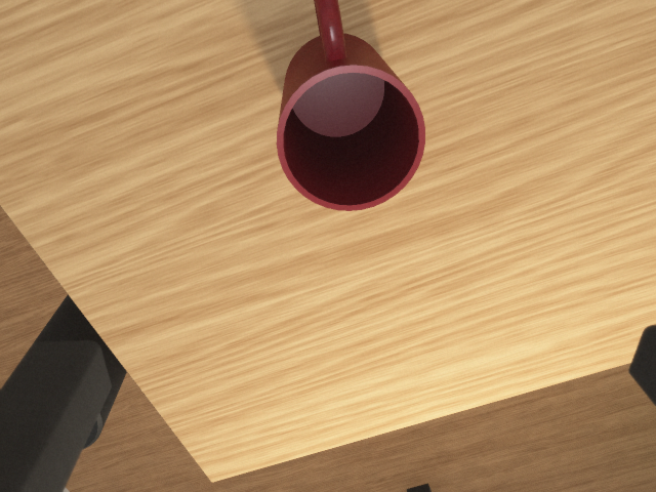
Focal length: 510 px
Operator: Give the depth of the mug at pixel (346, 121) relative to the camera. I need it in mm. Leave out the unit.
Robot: 333
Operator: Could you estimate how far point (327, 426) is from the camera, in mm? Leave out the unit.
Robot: 478
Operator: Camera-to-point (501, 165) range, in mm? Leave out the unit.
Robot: 357
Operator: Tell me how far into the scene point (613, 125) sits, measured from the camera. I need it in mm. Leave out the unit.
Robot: 347
